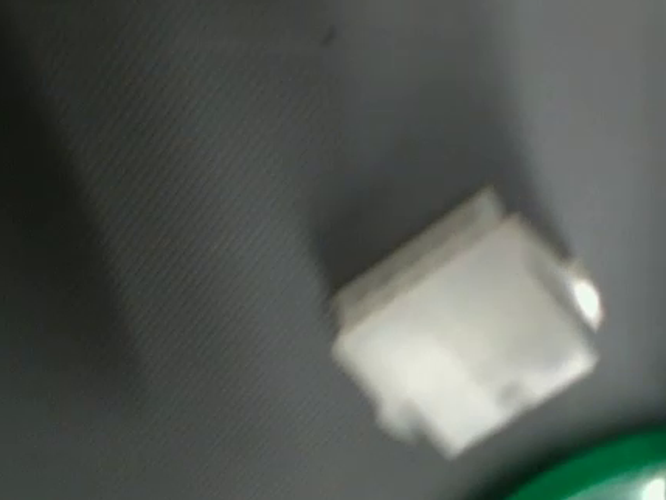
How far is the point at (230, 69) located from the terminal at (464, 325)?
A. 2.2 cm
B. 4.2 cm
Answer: B
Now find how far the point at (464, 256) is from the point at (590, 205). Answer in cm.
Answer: 2.0 cm.
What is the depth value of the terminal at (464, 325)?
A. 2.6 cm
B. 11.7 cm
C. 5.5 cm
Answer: B
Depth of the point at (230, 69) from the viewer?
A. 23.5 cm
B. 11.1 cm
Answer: B
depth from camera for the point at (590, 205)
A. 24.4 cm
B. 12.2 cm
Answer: B
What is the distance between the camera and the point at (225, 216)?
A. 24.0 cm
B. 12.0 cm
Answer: B
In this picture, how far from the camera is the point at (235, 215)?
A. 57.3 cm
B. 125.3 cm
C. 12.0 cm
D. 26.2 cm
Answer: C
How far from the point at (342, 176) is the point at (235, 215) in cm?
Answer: 1.4 cm.
